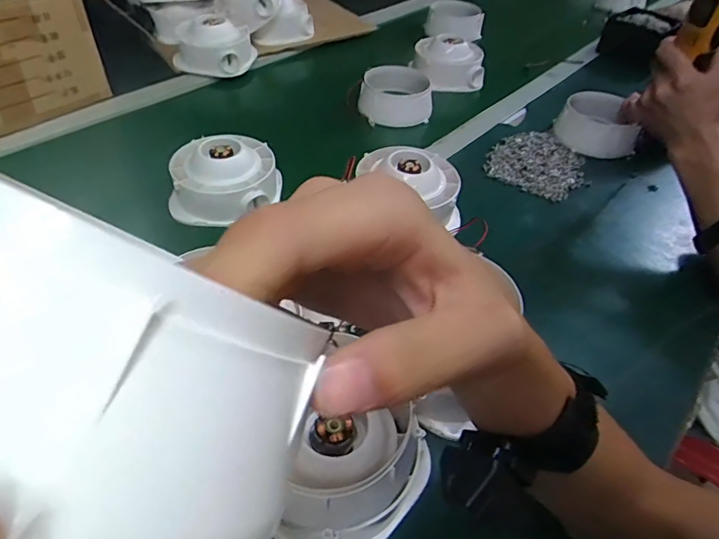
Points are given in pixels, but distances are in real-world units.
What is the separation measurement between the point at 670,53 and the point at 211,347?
0.600 metres

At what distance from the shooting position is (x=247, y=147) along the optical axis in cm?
60.8

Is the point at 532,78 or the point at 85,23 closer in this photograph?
the point at 85,23

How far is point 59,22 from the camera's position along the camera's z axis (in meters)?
0.652

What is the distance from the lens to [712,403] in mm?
647

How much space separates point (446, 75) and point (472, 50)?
0.073 m

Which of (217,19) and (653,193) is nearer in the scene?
(653,193)

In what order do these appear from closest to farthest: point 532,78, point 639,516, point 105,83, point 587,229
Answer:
1. point 639,516
2. point 587,229
3. point 105,83
4. point 532,78

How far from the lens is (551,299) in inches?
25.50

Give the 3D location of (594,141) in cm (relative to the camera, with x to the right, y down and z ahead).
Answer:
(35.1, -19.2, 70.7)

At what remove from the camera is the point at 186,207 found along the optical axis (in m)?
0.588

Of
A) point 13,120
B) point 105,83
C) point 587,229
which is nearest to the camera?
point 587,229

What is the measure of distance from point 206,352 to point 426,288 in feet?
0.260

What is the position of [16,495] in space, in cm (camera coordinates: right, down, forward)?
(-4.7, 3.1, 6.5)

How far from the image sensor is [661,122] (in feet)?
1.864

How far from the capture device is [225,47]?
804 mm

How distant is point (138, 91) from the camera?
78.9cm

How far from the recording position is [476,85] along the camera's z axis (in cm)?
88.0

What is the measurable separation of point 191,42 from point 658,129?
2.361 ft

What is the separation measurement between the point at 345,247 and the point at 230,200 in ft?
1.595

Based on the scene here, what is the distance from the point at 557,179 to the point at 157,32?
78.0 cm

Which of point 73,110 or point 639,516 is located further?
point 73,110

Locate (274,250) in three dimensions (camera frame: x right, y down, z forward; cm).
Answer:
(-1.8, -0.4, 9.8)
